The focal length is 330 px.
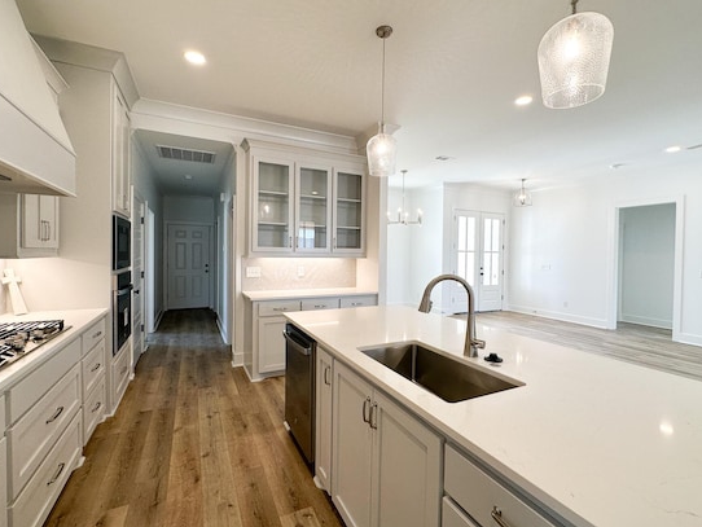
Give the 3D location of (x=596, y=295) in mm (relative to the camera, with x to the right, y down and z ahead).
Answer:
(4544, 593, 6008)

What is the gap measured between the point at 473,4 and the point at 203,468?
3266mm

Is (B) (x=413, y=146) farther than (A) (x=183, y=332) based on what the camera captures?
No

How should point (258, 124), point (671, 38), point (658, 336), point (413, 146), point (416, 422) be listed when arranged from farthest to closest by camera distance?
point (658, 336)
point (413, 146)
point (258, 124)
point (671, 38)
point (416, 422)

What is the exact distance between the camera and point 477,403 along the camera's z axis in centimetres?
102

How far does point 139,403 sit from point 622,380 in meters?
3.41

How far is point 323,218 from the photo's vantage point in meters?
3.99

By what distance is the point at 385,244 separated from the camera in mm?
4045

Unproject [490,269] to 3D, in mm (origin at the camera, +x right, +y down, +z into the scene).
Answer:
(3191, 140, 7462)

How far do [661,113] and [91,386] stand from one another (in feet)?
18.4

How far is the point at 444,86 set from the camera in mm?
2883

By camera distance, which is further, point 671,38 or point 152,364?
point 152,364

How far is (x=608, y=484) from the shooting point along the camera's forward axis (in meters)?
0.66

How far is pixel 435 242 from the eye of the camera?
7.01 metres

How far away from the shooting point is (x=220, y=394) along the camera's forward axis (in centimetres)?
313

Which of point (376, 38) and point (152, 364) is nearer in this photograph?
point (376, 38)

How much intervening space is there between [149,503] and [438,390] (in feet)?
5.43

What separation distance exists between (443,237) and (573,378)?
19.0 ft

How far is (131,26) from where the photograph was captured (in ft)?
7.18

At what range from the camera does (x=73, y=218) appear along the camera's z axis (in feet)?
8.16

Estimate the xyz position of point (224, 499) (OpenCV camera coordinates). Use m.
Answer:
(-0.69, 1.29, 1.83)

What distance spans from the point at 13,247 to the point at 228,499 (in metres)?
1.85

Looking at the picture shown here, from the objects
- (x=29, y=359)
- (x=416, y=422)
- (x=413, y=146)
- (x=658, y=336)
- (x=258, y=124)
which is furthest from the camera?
(x=658, y=336)
